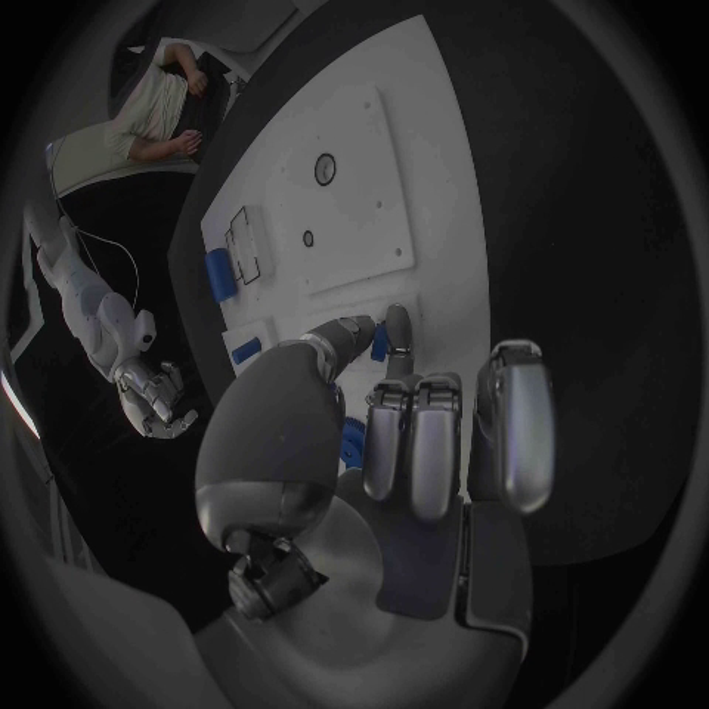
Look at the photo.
- far object the spot at pixel (229, 254) vs the spot at pixel (458, 312): spot at pixel (229, 254)
- far object the spot at pixel (520, 211) vs the spot at pixel (226, 362): spot at pixel (226, 362)
- line length the spot at pixel (520, 211) to the spot at pixel (229, 254) (centimetres): 32.6
- distance from the spot at pixel (378, 238) to the spot at pixel (458, 312) (centimetres): 7.1
- d(the spot at pixel (522, 213), the spot at pixel (226, 362)) (centimetres): 48.4
- viewer distance to the spot at pixel (378, 238) (centimetres): 13.4
- measured depth of the spot at pixel (522, 213) (centimetres): 9.1
